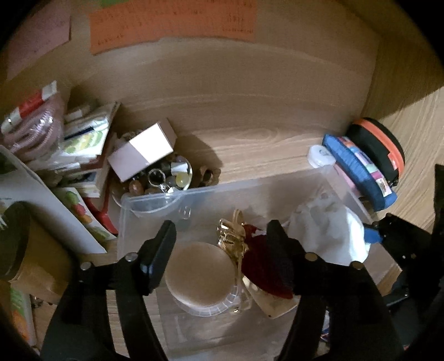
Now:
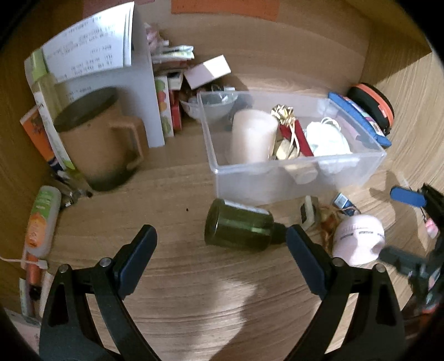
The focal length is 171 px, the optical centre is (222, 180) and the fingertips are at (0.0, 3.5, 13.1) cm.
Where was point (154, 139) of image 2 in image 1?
[92, 247]
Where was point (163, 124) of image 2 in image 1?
[95, 233]
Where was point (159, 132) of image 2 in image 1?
[93, 241]
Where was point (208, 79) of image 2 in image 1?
[141, 166]
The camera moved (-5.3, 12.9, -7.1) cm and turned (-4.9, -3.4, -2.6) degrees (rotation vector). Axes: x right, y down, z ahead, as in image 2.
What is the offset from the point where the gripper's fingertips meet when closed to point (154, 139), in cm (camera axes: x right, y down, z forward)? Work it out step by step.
Match in image 1: (92, 247)
Lens distortion: too large to triangulate
Estimated depth: about 24.8 cm
Right of the camera: about -10.5 cm
Down from the camera: about -6.4 cm
From the fingertips = (right, down, depth) - fingertips = (-10.5, -6.4, 24.8) - (0.0, 3.5, 13.1) = (-10.5, -9.9, 11.7) cm
Would the fingertips close on that exact spot? no
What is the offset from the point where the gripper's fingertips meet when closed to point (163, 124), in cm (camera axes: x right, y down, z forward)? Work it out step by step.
Match in image 1: (95, 233)
Lens distortion: too large to triangulate
Estimated depth: about 24.5 cm
Right of the camera: about -9.1 cm
Down from the camera: about -8.7 cm
From the fingertips = (right, down, depth) - fingertips = (-9.1, -8.7, 24.5) - (0.0, 3.5, 13.1) = (-9.1, -12.2, 11.4) cm
Would the fingertips close on that exact spot? no
